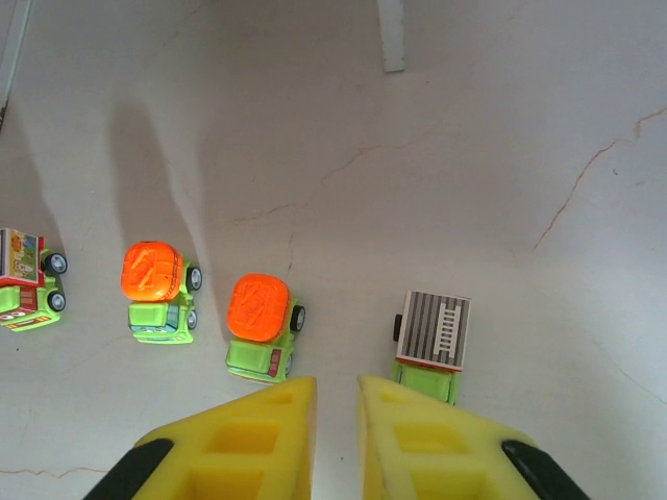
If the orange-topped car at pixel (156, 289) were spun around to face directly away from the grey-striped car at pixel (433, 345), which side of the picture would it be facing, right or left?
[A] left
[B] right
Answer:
A
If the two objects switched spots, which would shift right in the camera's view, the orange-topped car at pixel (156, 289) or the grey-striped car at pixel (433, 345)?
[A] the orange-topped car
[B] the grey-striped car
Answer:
A
